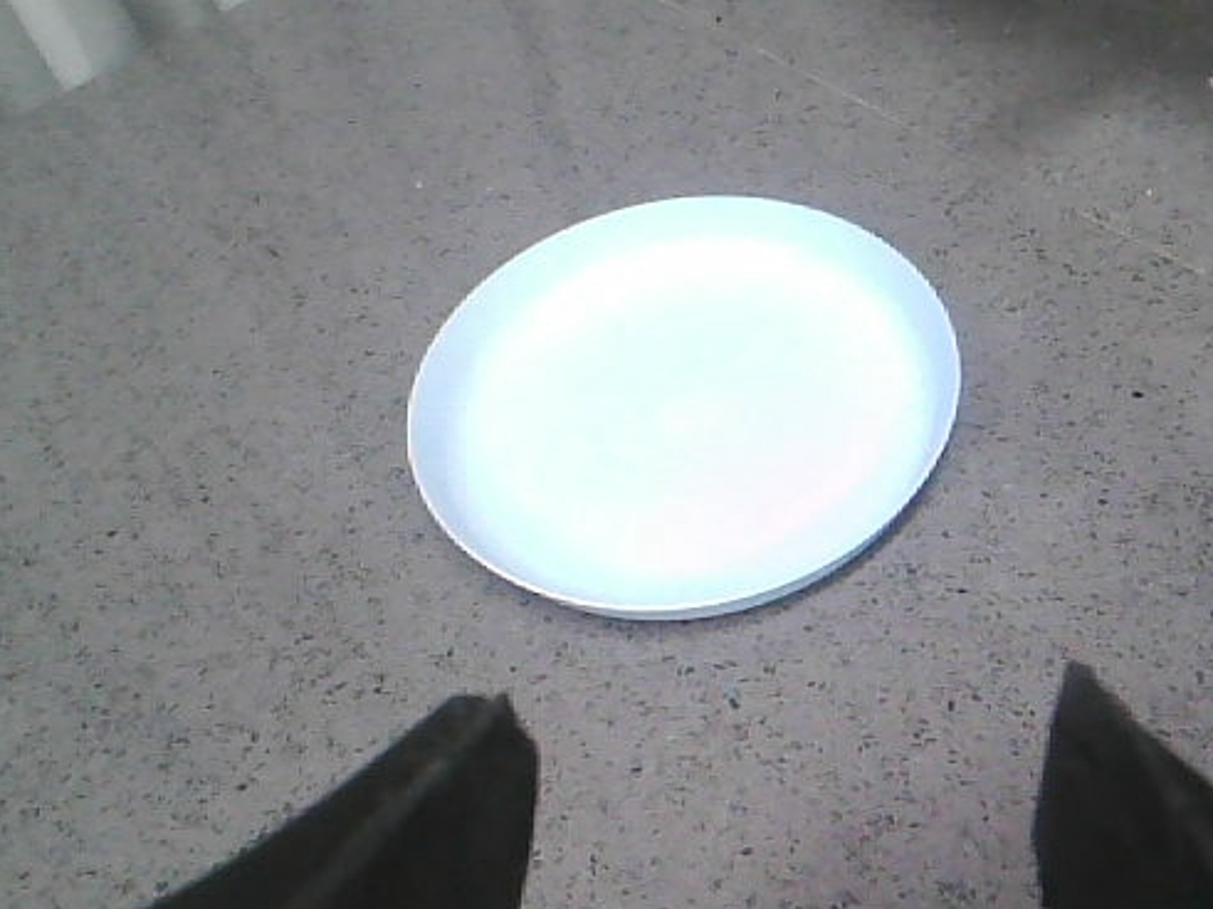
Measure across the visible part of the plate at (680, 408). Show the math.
True size: about 18.0 cm
Opposite edges: (411, 408), (954, 408)
Size in the image = 954 - 411 = 543 px
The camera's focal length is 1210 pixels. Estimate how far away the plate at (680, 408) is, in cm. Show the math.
Distance = focal length * true size / size in the image = 1210 * 18.0 / 543 = 40.1 cm
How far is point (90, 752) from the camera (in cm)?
36.1
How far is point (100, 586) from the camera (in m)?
0.400
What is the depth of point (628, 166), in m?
0.508
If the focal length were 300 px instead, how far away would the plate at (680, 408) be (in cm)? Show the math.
Distance = focal length * true size / size in the image = 300 * 18.0 / 543 = 9.9 cm
